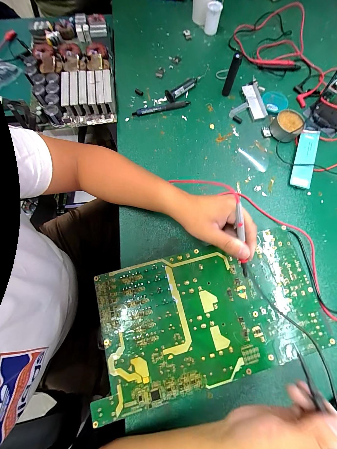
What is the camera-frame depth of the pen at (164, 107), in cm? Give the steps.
Edges: (132, 113), (190, 102)
Real span parallel to the image plane ≈ 13.9 cm
Span in the image = √((190 − 132)² + (113 − 102)²) = 59 px
Focal length ≈ 180 px
Distance from the camera = focal length × real span / span in the image = 180 × 13.9 / 59 = 42.4 cm
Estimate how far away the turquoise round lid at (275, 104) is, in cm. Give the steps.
Edges: (263, 101), (288, 101)
Real span parallel to the image plane ≈ 6.1 cm
Span in the image = 288 − 263 = 25 px
Distance from the camera = focal length × real span / span in the image = 180 × 6.1 / 25 = 43.9 cm
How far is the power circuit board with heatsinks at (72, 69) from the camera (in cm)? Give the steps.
Edges: (77, 14), (77, 126)
Real span parallel to the image plane ≈ 27.4 cm
Span in the image = 126 − 14 = 112 px
Distance from the camera = focal length × real span / span in the image = 180 × 27.4 / 112 = 44.0 cm
